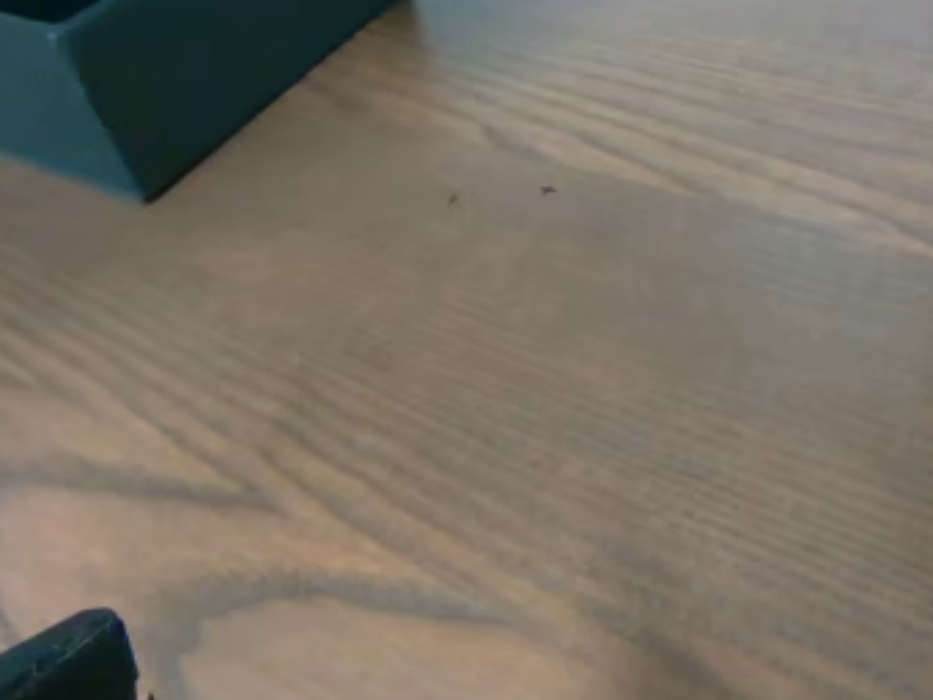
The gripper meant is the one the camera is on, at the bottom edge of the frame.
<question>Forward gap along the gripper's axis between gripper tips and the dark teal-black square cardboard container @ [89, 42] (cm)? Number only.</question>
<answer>27.7</answer>
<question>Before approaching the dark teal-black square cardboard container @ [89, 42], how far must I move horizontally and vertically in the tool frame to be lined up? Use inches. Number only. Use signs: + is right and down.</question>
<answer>-6.9, -1.6</answer>
